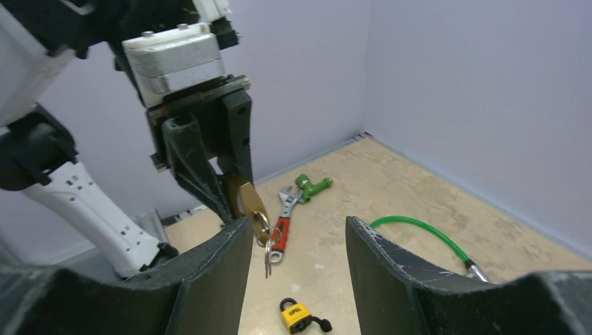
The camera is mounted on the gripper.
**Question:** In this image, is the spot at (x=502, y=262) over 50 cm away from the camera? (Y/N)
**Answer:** Y

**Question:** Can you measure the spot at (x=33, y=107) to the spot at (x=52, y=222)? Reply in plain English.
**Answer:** The estimated distance from the spot at (x=52, y=222) to the spot at (x=33, y=107) is 42.5 cm.

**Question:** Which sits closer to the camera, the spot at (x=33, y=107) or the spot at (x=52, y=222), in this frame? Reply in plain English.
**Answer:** Of the spot at (x=33, y=107) and the spot at (x=52, y=222), the lower depth value goes to the spot at (x=33, y=107).

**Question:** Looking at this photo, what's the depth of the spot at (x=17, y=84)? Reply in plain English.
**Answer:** From the look of it, the spot at (x=17, y=84) is 30.2 cm from the camera.

